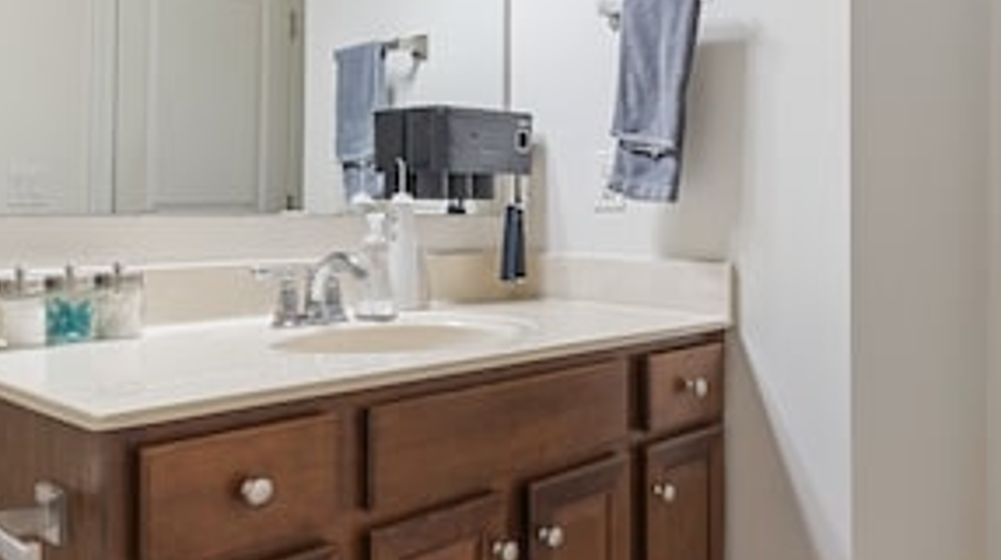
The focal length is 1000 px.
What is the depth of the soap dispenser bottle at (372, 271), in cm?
186.1
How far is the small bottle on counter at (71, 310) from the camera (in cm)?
149.7
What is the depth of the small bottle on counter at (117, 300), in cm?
154.6
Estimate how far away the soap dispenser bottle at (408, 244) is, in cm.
195.1
